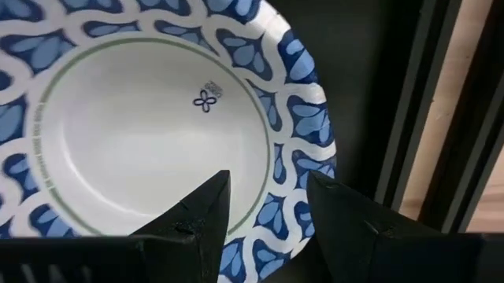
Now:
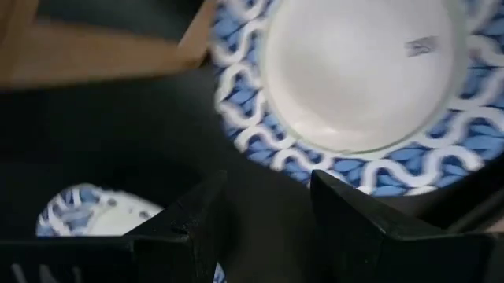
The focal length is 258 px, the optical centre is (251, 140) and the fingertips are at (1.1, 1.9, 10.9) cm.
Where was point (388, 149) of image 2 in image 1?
[254, 212]
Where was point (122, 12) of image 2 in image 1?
out of view
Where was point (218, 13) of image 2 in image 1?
out of view
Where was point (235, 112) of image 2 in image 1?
out of view
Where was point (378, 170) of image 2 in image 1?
[253, 247]
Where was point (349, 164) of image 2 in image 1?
[229, 252]
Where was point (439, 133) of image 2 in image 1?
[280, 176]
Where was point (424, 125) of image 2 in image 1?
[268, 169]
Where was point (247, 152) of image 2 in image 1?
out of view
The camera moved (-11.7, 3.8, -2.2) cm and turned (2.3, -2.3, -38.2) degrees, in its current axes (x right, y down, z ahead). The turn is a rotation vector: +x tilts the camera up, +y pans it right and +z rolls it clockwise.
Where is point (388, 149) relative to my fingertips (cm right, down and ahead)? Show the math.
In image 1: (254, 212)
Lens distortion: small
Without the rotation = (254, 212) rotated by (-2.3, 2.3, 38.2) degrees = (215, 212)
Shift in x = 215 - 388 = -173 px
Pixels from centre = 215 - 251 = -36 px
Depth = (focal length * move right - pixels from centre * move ahead) / shift = (258 * (-11.7) - (-36) * (-2.2)) / (-173) = (-3018.6 - 79.2) / (-173) = -3097.8 / (-173) = 17.9 cm
Right of the camera = (x - centre x) * depth / focal length = (388 - 251) * 17.9 / 258 = 9.5 cm
Down from the camera = (y - centre y) * depth / focal length = (149 - 140) * 17.9 / 258 = 0.6 cm
From the fingertips = (right, down, depth) - fingertips = (9.5, 0.6, 17.9) - (1.1, 1.9, 10.9) = (8.4, -1.3, 7.0) cm
Between the fingers? no
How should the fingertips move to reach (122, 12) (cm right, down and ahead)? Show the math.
In image 1: out of view, so can't triangulate
Estimated depth: about 20.3 cm
Right of the camera: about -10.3 cm
Down from the camera: about -10.3 cm
From the fingertips = (right, down, depth) - fingertips = (-10.3, -10.3, 20.3) - (1.1, 1.9, 10.9) = (-11.4, -12.2, 9.4) cm
Between the fingers? no
